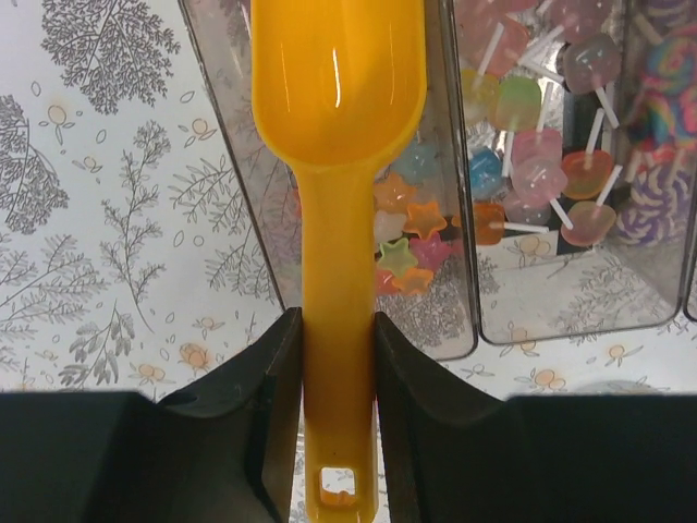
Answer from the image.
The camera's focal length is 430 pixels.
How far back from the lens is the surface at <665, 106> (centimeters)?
17.9
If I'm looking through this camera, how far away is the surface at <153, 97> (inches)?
7.9
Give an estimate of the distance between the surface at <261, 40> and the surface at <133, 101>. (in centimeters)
10.8
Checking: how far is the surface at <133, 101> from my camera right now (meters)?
0.203
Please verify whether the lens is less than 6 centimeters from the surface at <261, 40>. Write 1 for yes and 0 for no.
0
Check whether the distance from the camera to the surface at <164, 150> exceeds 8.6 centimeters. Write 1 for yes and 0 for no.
1
